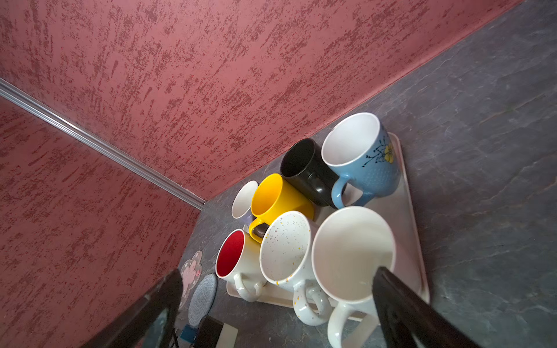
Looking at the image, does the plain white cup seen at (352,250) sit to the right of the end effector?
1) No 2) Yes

2)

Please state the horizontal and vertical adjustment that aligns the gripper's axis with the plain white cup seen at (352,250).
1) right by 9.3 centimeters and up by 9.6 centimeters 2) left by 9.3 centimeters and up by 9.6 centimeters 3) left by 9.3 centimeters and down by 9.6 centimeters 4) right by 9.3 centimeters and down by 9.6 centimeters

4)

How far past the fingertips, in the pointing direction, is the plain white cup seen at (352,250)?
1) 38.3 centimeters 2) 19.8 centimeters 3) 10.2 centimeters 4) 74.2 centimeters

3)

